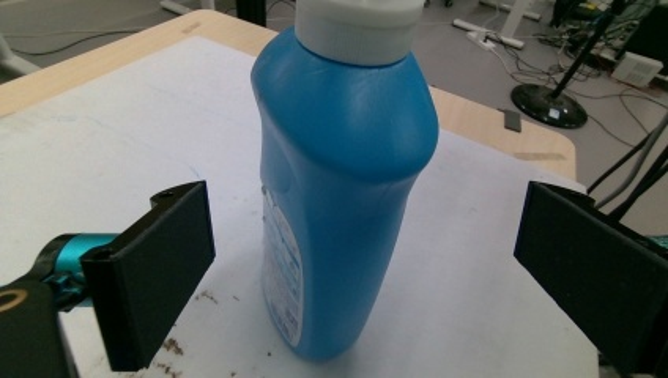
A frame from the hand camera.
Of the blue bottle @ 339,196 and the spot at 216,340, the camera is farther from the spot at 216,340.
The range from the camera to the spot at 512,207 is 12.0 in.
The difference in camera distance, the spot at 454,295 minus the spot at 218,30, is -10.7 in.
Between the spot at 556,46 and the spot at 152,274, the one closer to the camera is the spot at 152,274.
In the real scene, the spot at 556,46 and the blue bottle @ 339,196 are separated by 116.2 in, point to point.
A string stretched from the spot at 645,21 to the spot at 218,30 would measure 97.2 in.
